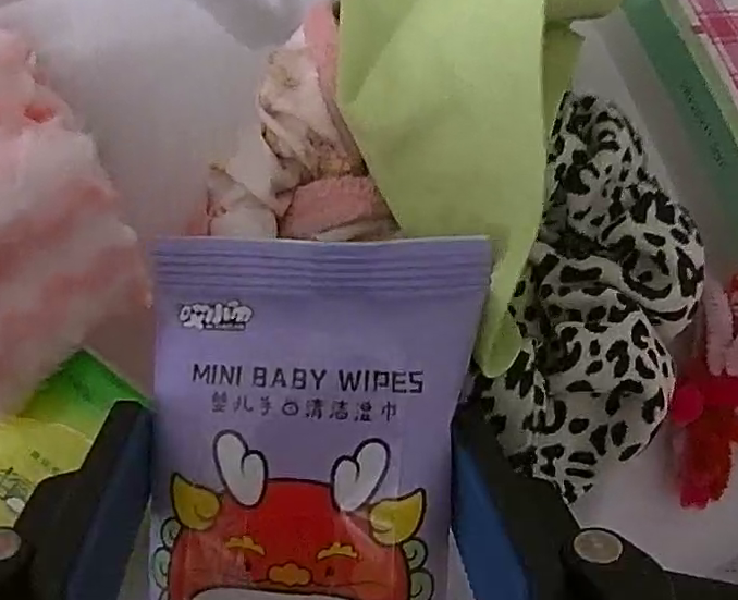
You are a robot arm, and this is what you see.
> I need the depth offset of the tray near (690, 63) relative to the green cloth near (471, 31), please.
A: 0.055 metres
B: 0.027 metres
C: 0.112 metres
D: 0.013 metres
A
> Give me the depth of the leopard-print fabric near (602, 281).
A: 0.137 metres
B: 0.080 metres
A
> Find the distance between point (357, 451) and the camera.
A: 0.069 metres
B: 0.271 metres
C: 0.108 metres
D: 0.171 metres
C
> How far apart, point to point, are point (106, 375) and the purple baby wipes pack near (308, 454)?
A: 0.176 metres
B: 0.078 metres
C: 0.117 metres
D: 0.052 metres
D
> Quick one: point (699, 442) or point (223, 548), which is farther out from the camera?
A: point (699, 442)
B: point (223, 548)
A
